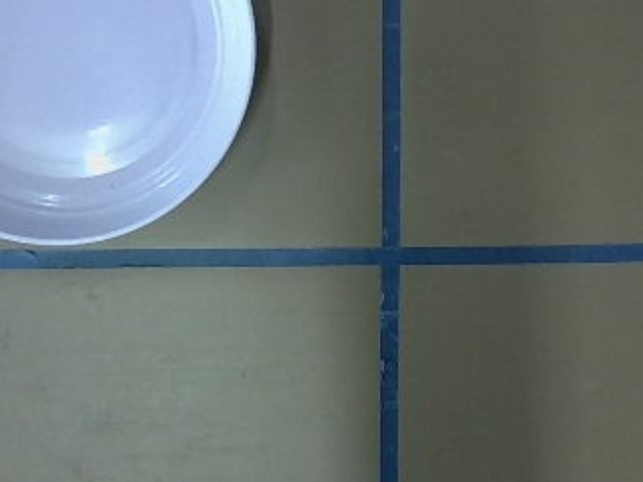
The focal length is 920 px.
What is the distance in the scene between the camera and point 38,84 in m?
0.473

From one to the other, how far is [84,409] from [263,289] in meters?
0.116

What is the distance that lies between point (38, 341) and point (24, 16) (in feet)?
0.560

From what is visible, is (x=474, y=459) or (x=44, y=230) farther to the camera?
(x=474, y=459)

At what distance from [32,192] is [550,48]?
279 millimetres

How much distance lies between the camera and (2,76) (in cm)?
47.1

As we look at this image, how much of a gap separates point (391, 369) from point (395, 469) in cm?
5.6

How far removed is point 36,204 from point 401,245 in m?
0.190

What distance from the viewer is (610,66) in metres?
0.476

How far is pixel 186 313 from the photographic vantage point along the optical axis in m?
0.497

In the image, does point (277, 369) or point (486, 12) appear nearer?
point (486, 12)

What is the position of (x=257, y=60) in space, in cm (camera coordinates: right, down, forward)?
(-3.3, -9.4, 47.3)

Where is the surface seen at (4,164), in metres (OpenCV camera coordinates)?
(-0.163, -0.040, 0.478)

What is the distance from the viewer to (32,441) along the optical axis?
20.03 inches

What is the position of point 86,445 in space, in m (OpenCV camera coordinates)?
(-0.127, 0.110, 0.509)

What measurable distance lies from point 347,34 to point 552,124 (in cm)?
11.8

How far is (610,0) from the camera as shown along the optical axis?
47.0 centimetres

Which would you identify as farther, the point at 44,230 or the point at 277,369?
the point at 277,369

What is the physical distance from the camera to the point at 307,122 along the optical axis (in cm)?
48.0

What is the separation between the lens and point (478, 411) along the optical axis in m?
0.508

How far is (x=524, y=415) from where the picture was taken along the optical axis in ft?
1.669
